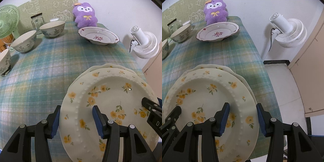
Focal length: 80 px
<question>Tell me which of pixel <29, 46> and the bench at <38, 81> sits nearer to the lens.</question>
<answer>bench at <38, 81></answer>
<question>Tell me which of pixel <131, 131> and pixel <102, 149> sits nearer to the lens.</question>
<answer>pixel <131, 131></answer>
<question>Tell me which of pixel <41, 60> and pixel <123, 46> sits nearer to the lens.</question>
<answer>pixel <41, 60></answer>
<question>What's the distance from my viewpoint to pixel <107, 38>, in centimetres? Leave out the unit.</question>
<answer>30.2</answer>
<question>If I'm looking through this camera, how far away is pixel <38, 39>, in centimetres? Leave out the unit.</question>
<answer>31.6</answer>
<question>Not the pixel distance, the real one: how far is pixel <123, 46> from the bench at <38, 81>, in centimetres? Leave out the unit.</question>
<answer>37.0</answer>
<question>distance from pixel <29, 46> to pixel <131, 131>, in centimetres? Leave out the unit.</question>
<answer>36.5</answer>
